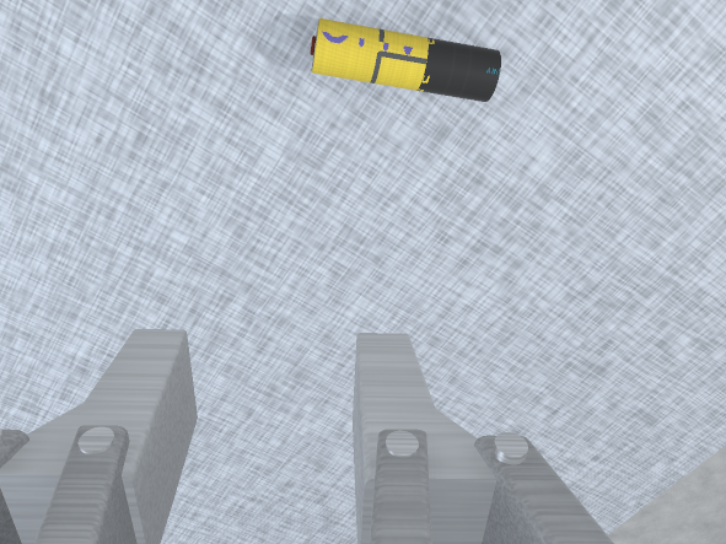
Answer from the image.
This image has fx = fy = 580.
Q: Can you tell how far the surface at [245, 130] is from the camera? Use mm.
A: 223 millimetres.
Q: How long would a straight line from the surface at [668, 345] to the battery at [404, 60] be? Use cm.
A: 19.8 centimetres.
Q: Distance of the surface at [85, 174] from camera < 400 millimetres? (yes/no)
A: Yes.
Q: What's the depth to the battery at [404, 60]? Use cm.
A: 19.7 centimetres.
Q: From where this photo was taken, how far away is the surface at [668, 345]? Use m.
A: 0.291 metres.
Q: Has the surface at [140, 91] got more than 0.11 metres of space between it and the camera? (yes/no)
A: Yes.
